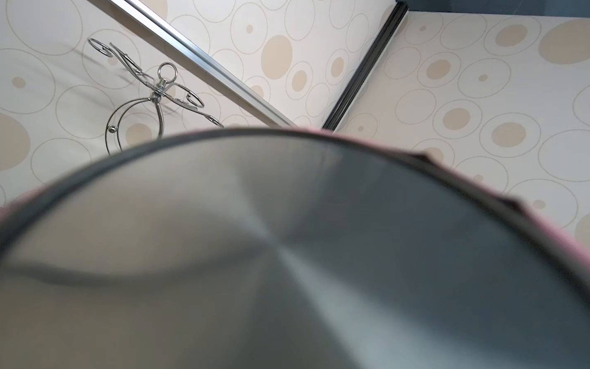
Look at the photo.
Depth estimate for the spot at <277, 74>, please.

That's 74.5 cm.

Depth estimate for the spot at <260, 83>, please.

That's 72.6 cm.

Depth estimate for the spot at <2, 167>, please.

That's 42.8 cm.

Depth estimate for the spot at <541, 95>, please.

That's 68.4 cm.

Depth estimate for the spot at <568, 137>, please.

That's 64.6 cm.

